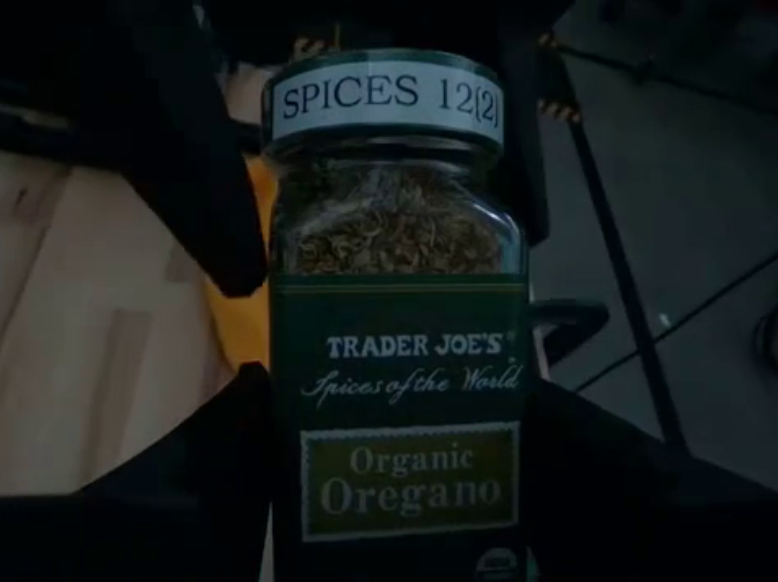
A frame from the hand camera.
Question: If the picture were flipped upside down, would the green-lidded jar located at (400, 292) be above the lid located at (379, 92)?
(1) yes (2) no
Answer: 1

Question: Were the photo printed and hung upside down on a wall, which of the green-lidded jar or the lid would be seen nearer the ceiling?
(1) the green-lidded jar (2) the lid
Answer: 1

